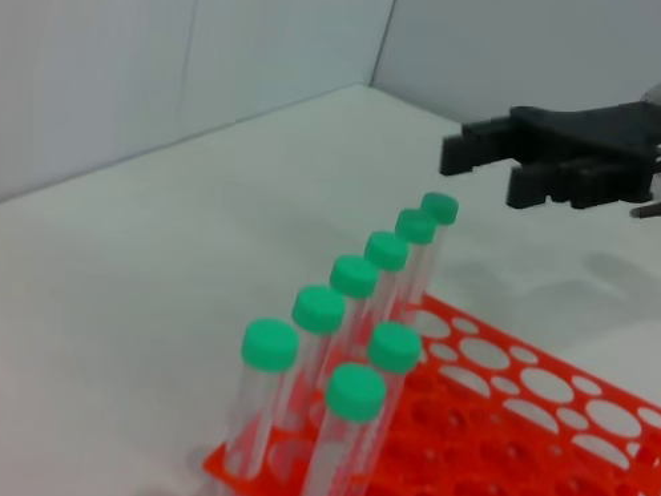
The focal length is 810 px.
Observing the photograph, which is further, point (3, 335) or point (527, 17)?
point (527, 17)

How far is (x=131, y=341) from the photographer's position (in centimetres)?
46.6

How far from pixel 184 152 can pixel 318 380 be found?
40.1cm

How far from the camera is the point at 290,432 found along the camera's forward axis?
1.128ft

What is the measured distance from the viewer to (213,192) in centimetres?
65.4

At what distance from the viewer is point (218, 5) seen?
26.39 inches

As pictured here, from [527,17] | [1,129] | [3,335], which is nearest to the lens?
[3,335]

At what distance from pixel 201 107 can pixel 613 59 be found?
1.496ft

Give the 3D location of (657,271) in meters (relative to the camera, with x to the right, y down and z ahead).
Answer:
(0.293, 0.021, 0.742)

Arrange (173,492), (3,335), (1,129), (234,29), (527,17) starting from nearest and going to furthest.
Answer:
(173,492) < (3,335) < (1,129) < (234,29) < (527,17)

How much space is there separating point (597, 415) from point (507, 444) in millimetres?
119

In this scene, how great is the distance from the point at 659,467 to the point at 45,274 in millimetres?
368

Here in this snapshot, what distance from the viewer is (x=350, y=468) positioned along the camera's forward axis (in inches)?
12.38

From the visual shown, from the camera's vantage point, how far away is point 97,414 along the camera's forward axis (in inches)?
16.14

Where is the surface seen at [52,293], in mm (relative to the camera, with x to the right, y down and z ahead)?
(-167, 27, 485)

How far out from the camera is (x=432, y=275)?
0.628 metres

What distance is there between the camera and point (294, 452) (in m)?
0.345

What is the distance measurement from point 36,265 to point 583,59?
0.642 meters

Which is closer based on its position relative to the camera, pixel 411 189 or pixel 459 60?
pixel 411 189

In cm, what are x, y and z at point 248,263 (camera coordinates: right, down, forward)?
(-5.8, 1.1, 57.2)

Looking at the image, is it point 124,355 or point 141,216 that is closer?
point 124,355

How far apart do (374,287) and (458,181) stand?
1.518ft

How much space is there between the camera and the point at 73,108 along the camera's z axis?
1.891ft
